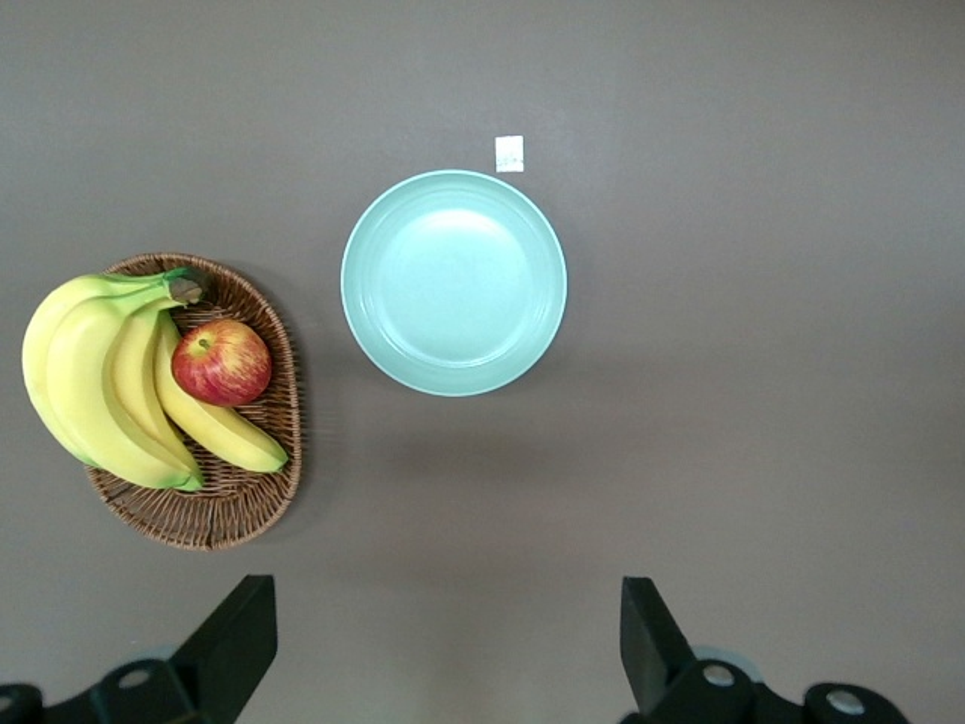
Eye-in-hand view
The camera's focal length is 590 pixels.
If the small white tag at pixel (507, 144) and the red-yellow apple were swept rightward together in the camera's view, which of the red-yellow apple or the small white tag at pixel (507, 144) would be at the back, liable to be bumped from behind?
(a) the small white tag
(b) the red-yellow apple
b
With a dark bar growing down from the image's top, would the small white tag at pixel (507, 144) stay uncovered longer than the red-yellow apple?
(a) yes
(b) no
b
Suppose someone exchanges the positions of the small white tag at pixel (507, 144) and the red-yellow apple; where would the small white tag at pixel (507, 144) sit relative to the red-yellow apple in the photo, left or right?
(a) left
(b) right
a
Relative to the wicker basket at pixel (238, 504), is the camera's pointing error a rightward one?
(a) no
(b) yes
b
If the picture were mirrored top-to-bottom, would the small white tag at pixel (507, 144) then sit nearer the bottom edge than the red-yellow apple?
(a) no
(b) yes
b
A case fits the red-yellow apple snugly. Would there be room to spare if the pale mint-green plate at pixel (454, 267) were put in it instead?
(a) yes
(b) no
b
